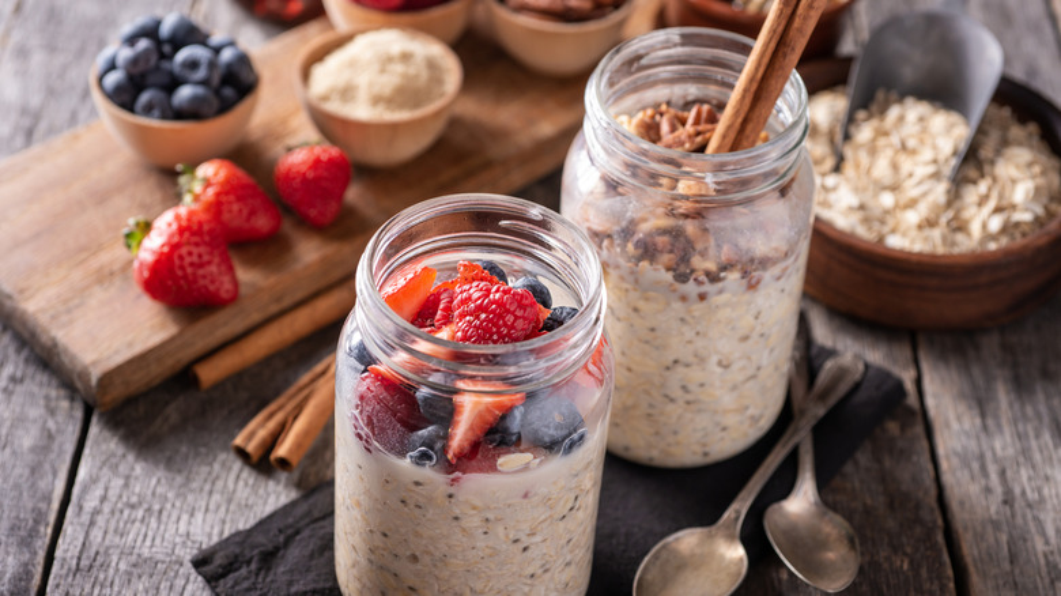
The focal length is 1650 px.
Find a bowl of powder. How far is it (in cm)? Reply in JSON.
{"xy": [380, 91], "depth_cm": 64.2}
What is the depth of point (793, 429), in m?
0.570
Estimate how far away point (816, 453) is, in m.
0.566
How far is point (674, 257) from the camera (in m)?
0.509
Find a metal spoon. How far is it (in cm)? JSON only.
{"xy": [807, 510], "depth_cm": 54.7}
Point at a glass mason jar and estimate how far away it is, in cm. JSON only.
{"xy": [691, 248], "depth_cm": 50.8}
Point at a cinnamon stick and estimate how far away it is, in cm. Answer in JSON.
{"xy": [276, 335], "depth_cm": 60.3}
